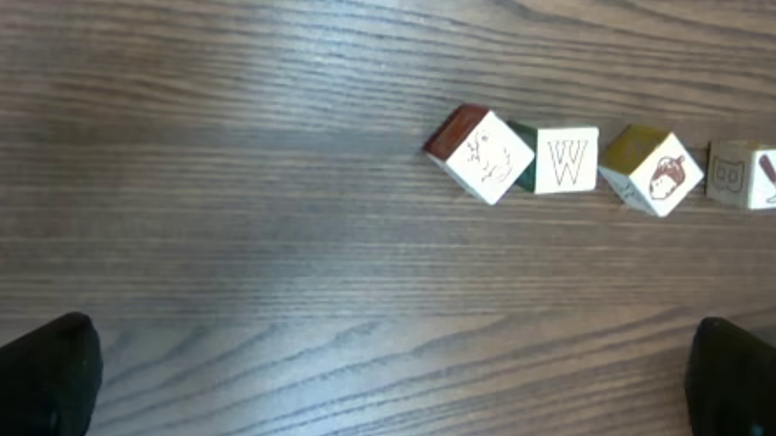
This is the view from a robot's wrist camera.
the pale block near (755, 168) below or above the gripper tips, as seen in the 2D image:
above
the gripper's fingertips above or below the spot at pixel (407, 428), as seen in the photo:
above
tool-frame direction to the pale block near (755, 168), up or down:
down
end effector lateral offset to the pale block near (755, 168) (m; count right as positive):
0.182
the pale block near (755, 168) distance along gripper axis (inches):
6.9
